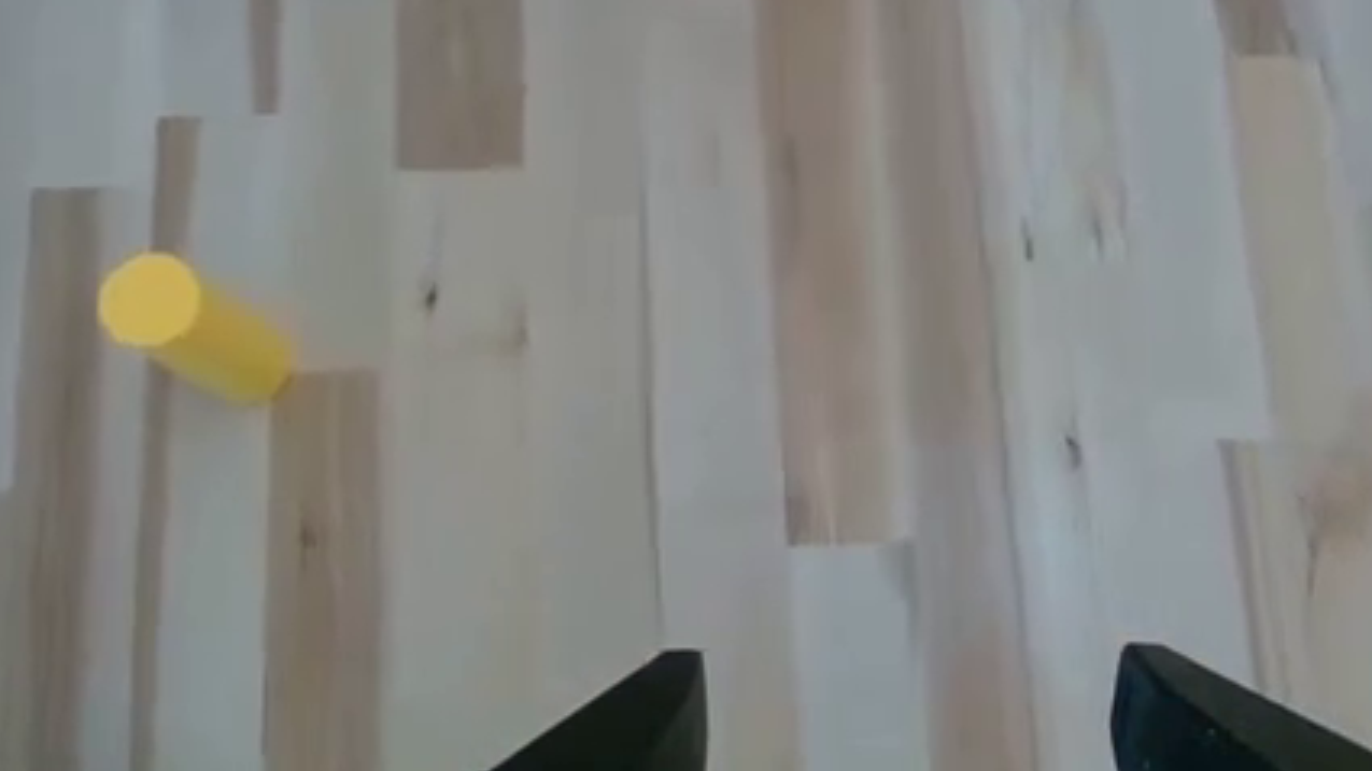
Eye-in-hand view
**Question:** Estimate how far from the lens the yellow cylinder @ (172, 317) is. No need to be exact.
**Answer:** 31 cm

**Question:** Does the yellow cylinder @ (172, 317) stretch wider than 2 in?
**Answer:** no

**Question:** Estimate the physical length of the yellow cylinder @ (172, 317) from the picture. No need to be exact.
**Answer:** 6 cm

